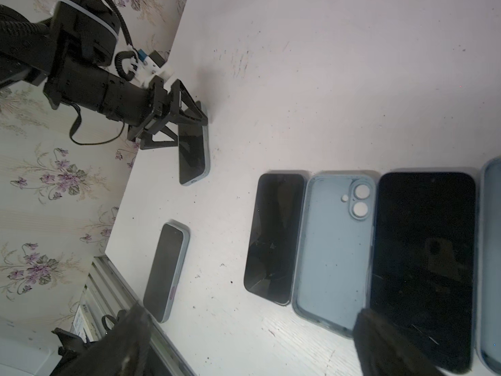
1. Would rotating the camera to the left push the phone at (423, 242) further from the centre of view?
Yes.
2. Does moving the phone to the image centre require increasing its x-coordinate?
No.
